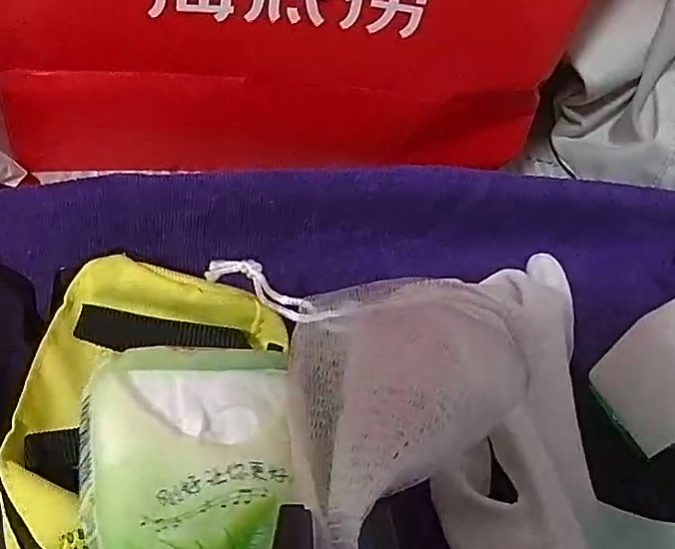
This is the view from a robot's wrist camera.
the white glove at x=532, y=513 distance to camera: 14 centimeters
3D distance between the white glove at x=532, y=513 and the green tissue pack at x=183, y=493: 9 centimeters
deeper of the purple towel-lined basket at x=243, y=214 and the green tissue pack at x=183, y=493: the purple towel-lined basket
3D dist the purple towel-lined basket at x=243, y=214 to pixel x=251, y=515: 11 centimeters
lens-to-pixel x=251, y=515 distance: 12 centimeters
